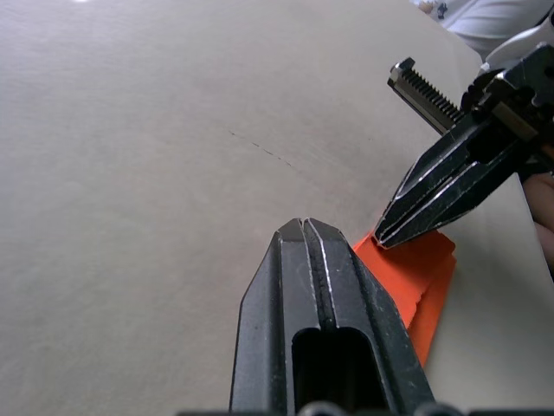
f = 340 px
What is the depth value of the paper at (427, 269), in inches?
5.8
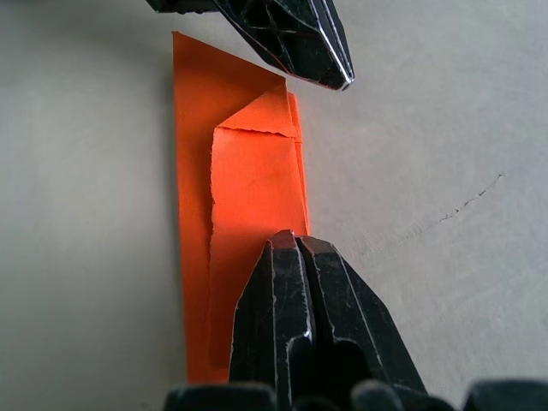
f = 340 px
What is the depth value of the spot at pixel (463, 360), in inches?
3.6
